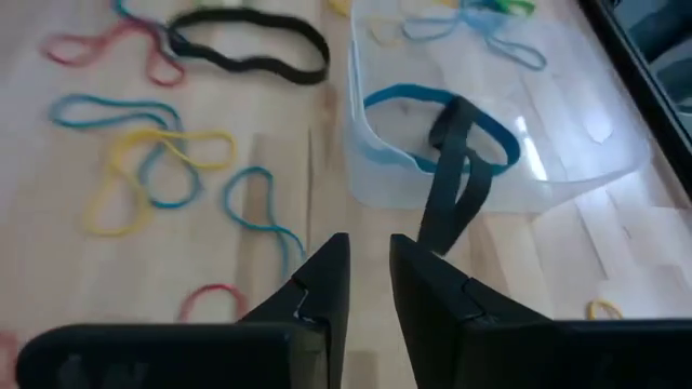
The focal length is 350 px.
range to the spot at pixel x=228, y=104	0.280m.
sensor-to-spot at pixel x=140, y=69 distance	0.279m.
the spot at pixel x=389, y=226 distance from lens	0.256m.
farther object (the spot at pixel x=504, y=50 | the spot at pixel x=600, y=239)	The spot at pixel x=504, y=50.
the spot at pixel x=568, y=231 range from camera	0.284m.
